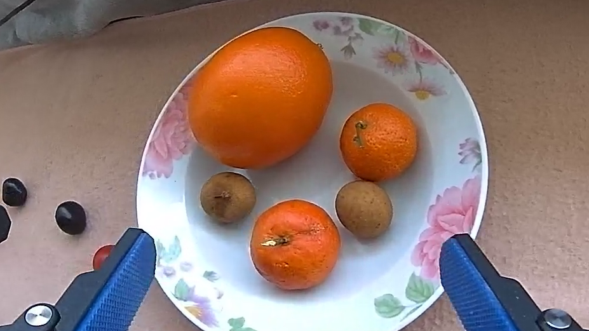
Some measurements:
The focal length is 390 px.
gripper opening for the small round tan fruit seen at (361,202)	1.1 inches
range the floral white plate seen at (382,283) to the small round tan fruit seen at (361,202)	1.5 inches
